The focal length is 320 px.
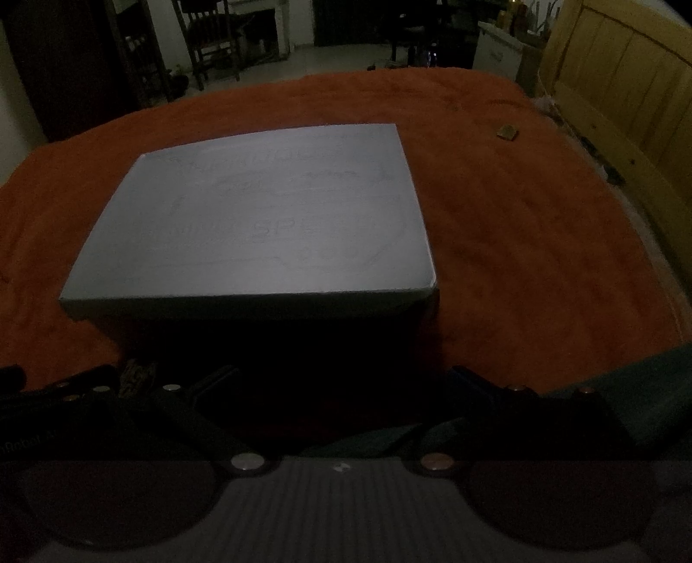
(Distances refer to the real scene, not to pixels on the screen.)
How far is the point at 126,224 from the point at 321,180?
6.56 inches

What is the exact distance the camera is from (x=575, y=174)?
19.69 inches

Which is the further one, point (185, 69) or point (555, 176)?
point (185, 69)

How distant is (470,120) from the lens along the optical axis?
59.2cm

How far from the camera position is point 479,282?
0.346 metres

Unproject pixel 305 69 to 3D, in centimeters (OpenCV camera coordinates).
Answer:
(-37.3, -204.1, 229.9)

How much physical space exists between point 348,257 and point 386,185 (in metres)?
0.075

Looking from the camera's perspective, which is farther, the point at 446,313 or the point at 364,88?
the point at 364,88

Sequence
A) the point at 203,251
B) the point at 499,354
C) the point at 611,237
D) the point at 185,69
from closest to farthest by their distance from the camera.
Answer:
the point at 203,251 → the point at 499,354 → the point at 611,237 → the point at 185,69

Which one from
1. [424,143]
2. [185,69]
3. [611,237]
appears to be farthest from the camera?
[185,69]

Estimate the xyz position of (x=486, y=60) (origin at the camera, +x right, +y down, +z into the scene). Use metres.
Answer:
(0.600, -1.055, 1.030)

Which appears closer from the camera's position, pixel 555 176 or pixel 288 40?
pixel 555 176

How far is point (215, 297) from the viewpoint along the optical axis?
18.2cm

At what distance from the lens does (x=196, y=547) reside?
3.5cm

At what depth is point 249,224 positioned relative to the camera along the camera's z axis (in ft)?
0.689

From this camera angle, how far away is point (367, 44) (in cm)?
272.4

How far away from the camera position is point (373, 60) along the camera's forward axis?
2360mm

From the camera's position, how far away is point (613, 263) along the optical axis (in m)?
0.369

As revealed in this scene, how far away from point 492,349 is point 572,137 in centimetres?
72.7

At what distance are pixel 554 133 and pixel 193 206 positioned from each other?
792 mm

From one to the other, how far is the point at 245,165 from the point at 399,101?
54.6 centimetres

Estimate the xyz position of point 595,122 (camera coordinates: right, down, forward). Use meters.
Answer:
(0.683, -0.499, 0.596)

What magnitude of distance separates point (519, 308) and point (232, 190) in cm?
31.1
